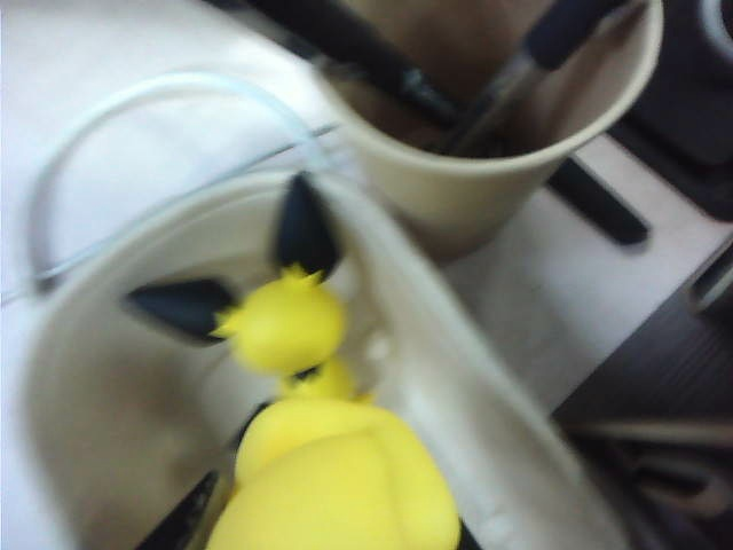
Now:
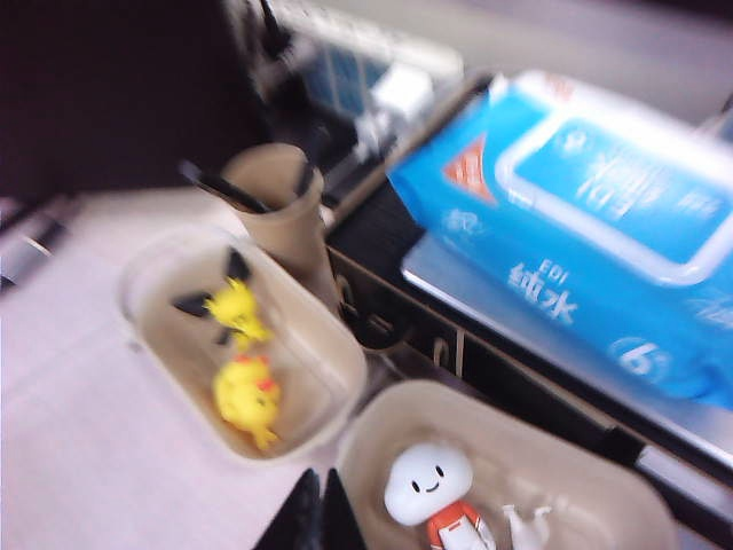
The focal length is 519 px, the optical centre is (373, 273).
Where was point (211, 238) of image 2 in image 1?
[239, 97]
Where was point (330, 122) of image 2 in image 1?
out of view
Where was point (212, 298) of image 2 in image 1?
[236, 301]
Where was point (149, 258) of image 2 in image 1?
[98, 125]
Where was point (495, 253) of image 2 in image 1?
out of view
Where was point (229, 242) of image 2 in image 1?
[286, 139]
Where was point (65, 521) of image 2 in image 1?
out of view
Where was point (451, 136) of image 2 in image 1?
out of view
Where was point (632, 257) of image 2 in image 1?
out of view
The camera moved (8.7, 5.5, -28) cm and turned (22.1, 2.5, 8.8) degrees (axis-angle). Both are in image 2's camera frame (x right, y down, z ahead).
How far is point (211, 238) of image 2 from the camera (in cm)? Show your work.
Same point in image 1: (239, 97)
Lens distortion: small
Without the rotation = (239, 97) rotated by (-22.1, -2.5, -8.8) degrees = (211, 325)
Disparity in y = 325 − 238 = 87 px
Pixels from centre = 325 − 273 = 52 px
Depth = (focal length × move down − pixels from centre × move ahead) / disparity = (519 × 5.5 − 52 × (-28)) / 87 = (2854.5 − (-1456)) / 87 = 4310.5 / 87 = 49.5 cm
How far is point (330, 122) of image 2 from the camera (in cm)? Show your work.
Same point in image 1: out of view, so can't triangulate
Estimated depth ≈ 58.6 cm
